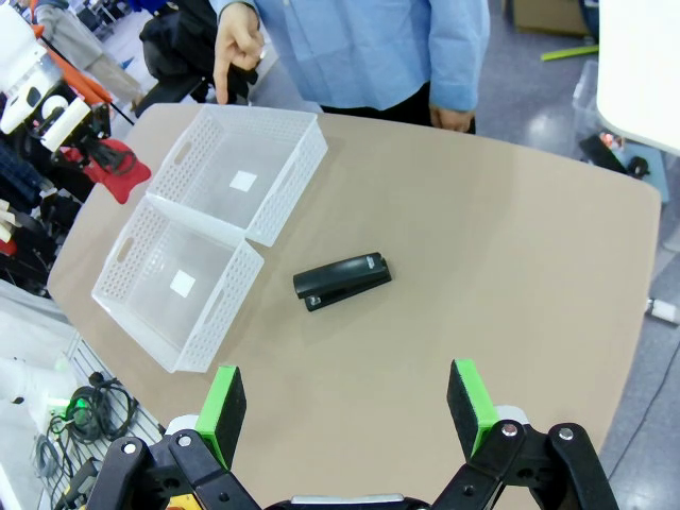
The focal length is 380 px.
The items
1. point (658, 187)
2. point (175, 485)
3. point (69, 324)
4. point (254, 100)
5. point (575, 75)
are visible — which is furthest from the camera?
point (254, 100)

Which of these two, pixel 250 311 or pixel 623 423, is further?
pixel 623 423

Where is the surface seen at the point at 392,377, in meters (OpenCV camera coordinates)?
(0.061, 0.135, 0.438)

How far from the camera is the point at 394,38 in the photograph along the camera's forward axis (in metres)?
0.54

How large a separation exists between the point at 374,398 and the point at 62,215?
336.5 centimetres

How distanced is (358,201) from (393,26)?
0.29m

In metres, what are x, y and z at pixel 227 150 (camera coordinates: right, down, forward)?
(-0.221, -0.220, 0.709)

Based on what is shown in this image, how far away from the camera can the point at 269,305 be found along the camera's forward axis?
1.771 ft

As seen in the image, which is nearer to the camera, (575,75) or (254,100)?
(575,75)

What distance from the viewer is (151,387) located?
56.6cm

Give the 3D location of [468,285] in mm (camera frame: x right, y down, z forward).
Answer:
(153, 27, 447)

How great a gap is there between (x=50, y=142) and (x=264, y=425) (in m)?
0.47

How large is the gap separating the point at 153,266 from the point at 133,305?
0.08 metres

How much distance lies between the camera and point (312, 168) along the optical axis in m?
0.60

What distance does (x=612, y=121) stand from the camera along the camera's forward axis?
1.493 ft

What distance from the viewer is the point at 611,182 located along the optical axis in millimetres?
419

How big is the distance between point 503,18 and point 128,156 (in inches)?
90.59

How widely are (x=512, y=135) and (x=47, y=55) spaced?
168.2 cm

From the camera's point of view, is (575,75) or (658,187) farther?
(575,75)

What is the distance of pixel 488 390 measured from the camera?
1.285ft

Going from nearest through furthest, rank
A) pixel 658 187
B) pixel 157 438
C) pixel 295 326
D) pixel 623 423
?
1. pixel 295 326
2. pixel 157 438
3. pixel 658 187
4. pixel 623 423

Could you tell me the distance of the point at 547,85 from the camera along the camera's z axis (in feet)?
5.13

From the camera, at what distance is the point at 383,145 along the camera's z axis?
57.7 cm
